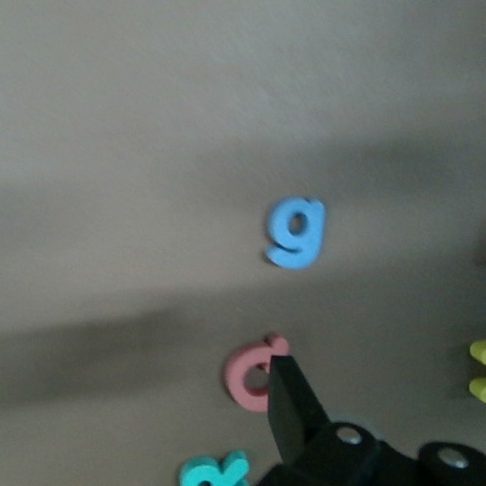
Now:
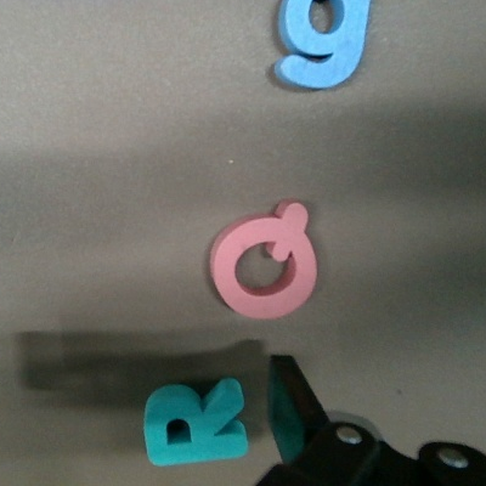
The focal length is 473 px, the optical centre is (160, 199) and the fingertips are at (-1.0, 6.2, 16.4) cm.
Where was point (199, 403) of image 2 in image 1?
[218, 469]
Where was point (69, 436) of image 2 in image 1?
out of view
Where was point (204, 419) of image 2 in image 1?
[222, 480]
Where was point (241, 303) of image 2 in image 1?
[247, 402]
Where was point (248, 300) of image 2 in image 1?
[252, 400]
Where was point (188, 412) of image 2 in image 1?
[211, 475]
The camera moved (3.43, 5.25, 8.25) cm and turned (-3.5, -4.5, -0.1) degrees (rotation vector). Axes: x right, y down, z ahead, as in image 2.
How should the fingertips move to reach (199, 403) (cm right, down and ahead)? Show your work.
Match in image 1: (218, 469)
Lens distortion: small
With the camera's turn undone = (218, 469) rotated by (3.5, 4.5, 0.1) degrees = (253, 435)
Parallax in x = 253 - 199 = 54 px
Pixels from centre = 253 - 160 = 93 px
Depth = (focal length · move right - pixels from centre · move ahead) / parallax = (473 · 3.43 - 93 · 8.25) / 54 = (1622.39 - 767.25) / 54 = 855.14 / 54 = 15.8 cm
Right of the camera = (x - centre x) · depth / focal length = (199 - 160) · 15.8 / 473 = 1.3 cm
Down from the camera = (y - centre y) · depth / focal length = (403 - 199) · 15.8 / 473 = 6.8 cm
From the fingertips = (right, down, depth) - fingertips = (1.3, 6.8, 15.8) - (-1.0, 6.2, 16.4) = (2.3, 0.6, -0.6) cm
Between the fingers? maybe
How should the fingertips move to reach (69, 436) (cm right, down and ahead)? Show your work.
Match in image 1: out of view, so can't triangulate
Depth ≈ 16.3 cm
Right of the camera = (x - centre x) · depth / focal length = (69 - 160) · 16.3 / 473 = -3.1 cm
Down from the camera = (y - centre y) · depth / focal length = (436 - 199) · 16.3 / 473 = 8.2 cm
From the fingertips = (right, down, depth) - fingertips = (-3.1, 8.2, 16.3) - (-1.0, 6.2, 16.4) = (-2.1, 2.0, -0.1) cm
Between the fingers? no
